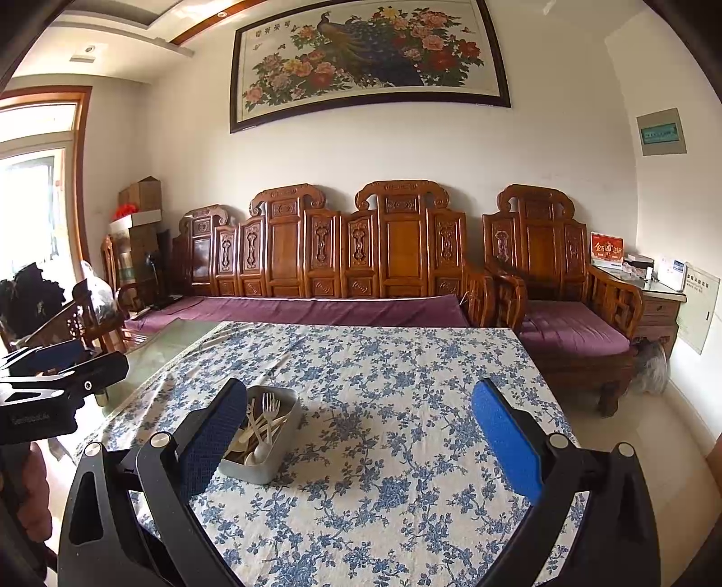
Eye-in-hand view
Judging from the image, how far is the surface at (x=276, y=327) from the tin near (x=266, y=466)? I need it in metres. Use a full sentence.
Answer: The estimated distance from the tin near (x=266, y=466) to the surface at (x=276, y=327) is 0.632m.
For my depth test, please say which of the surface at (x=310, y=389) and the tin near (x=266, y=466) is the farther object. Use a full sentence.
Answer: Between the surface at (x=310, y=389) and the tin near (x=266, y=466), the greater distance from the camera belongs to the surface at (x=310, y=389).
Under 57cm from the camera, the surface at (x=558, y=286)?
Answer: no
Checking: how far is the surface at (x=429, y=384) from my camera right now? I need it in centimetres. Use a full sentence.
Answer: The surface at (x=429, y=384) is at a depth of 60.5cm.
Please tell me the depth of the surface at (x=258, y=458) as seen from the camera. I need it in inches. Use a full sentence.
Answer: The camera is separated from the surface at (x=258, y=458) by 15.8in.
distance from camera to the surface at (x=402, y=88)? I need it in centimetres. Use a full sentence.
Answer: The distance between the lens and the surface at (x=402, y=88) is 123.0cm.
